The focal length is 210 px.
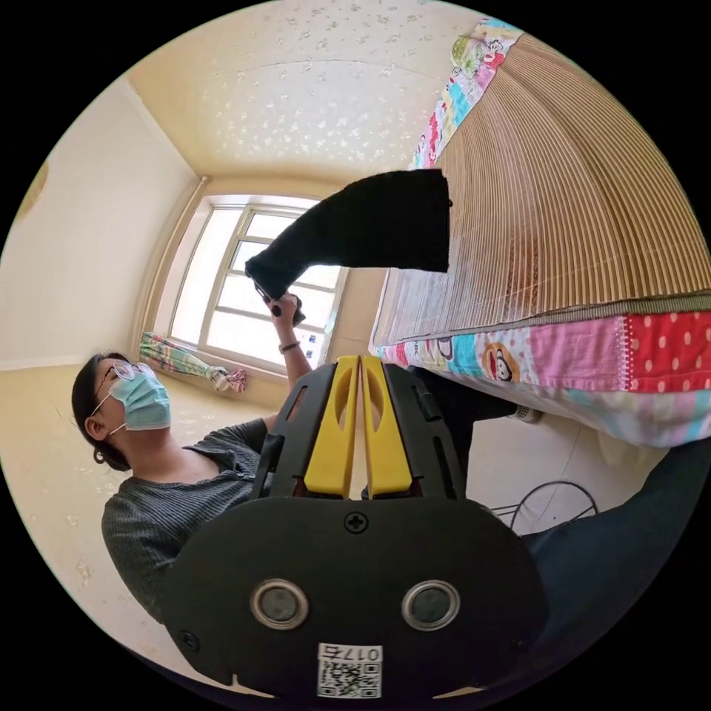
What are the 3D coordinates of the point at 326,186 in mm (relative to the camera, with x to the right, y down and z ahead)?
(-291, -1778, 1628)

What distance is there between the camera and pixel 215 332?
6.300 feet

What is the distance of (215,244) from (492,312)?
9.099 ft

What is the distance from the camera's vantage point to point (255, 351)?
193.9 centimetres

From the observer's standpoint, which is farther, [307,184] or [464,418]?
[307,184]

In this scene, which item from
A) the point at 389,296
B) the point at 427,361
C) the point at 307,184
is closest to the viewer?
the point at 427,361

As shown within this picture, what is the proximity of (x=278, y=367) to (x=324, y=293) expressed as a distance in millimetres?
839

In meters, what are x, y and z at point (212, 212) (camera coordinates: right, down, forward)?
(-1.808, -1.900, 1.815)

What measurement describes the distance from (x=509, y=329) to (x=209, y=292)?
8.499 feet

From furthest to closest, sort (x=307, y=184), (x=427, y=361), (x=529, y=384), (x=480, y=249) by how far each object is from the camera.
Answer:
(x=307, y=184), (x=427, y=361), (x=480, y=249), (x=529, y=384)

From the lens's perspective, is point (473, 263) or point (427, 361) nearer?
point (473, 263)

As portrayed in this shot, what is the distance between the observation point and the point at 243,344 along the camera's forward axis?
193.4 centimetres

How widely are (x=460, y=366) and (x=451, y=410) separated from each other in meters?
0.20

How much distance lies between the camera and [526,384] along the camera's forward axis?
0.688 feet

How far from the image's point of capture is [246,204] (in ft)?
5.88

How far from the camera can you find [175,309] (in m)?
1.89

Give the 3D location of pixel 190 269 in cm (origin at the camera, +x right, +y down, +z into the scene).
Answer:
(-198.0, -112.9, 186.7)

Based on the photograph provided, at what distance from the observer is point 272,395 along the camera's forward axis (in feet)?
6.05

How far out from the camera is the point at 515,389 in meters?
0.25

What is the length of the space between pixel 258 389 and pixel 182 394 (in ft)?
2.33

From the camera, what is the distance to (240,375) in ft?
5.68

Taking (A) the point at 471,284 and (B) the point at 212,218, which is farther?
(B) the point at 212,218

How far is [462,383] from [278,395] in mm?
1711
